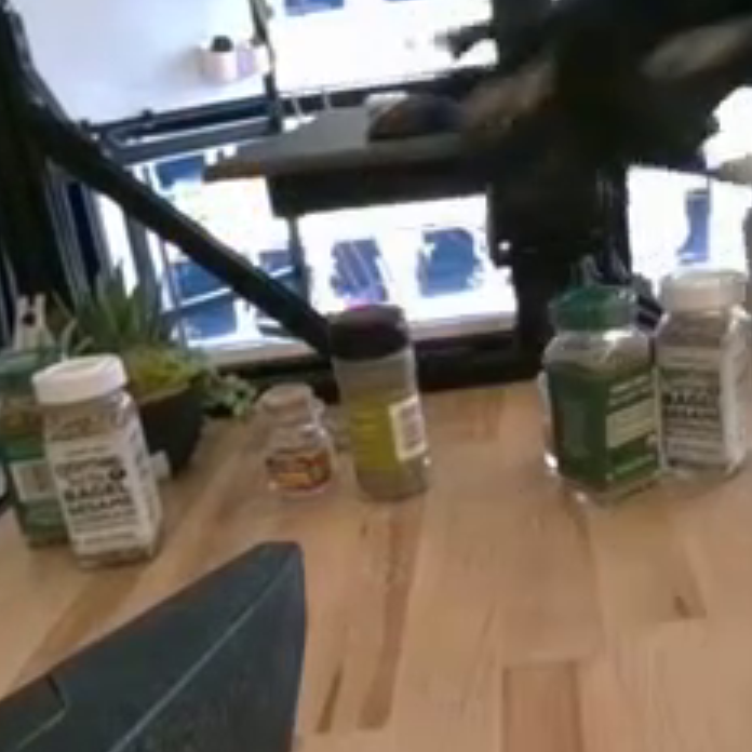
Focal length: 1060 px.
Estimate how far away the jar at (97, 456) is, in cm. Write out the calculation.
Physical span ~ 11.2 cm
Endpoints: (73, 362), (126, 563)
Span in the image = sqrt((126 - 73)**2 + (563 - 362)**2) = 208 px
Distance = focal length * physical span / span in the image = 1060 * 11.2 / 208 = 57.1 cm
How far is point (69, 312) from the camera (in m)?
0.716
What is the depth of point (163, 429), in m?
0.657
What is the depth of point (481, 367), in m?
0.770
